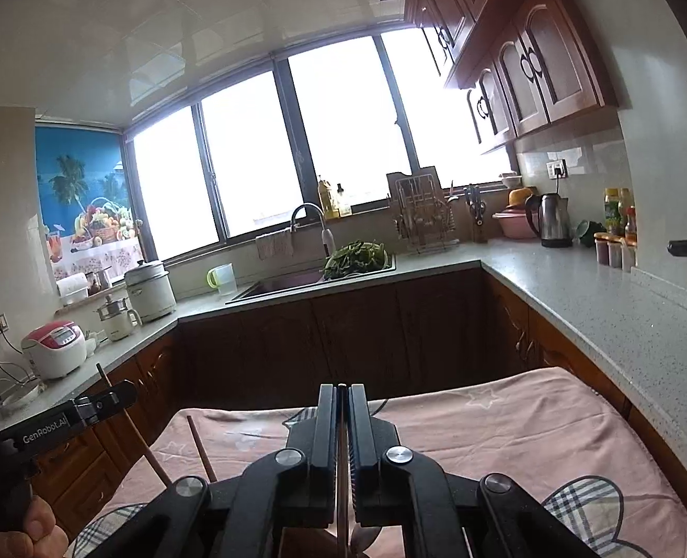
Work out how far the spot at pixel (x=330, y=451) is from the camera's viewpoint.
[a] 0.08 m [b] 0.13 m
[a]
quick check: the spot at pixel (x=262, y=133) or the spot at pixel (x=415, y=181) closer to cam?
[a] the spot at pixel (x=262, y=133) [b] the spot at pixel (x=415, y=181)
[b]
Tell me how far into the scene the spot at pixel (x=124, y=114) sits, measured from the camera.
[a] 0.95 m [b] 1.81 m [c] 0.50 m [d] 0.26 m
[b]
Please compare the spot at pixel (x=312, y=165) and the spot at pixel (x=320, y=463) and say which is nearer to the camera.
[a] the spot at pixel (x=320, y=463) [b] the spot at pixel (x=312, y=165)
[a]
Need depth of the spot at pixel (x=90, y=178) from the camera.
[a] 3.26 m [b] 6.44 m [c] 12.73 m [d] 1.65 m
[d]
